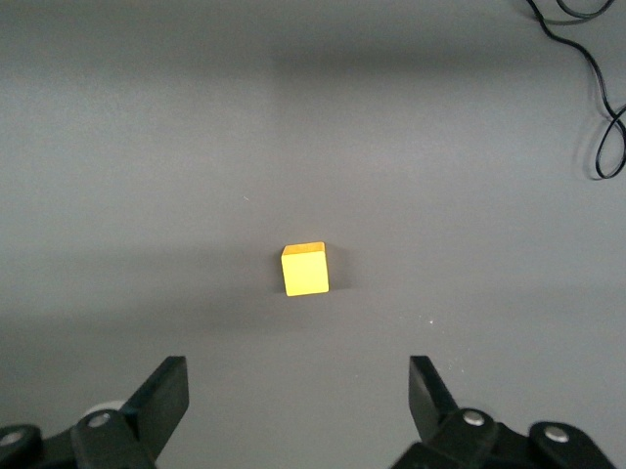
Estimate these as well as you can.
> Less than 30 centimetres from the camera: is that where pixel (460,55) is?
no
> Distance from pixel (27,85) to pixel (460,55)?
Straight line: 51.0 centimetres.
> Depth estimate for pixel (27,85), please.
The depth is 44.4 centimetres.
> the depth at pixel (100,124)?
Maybe 45.3 centimetres.
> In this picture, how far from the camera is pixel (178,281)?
Around 49.4 centimetres.
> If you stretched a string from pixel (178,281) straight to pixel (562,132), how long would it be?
It comes to 51.4 centimetres.
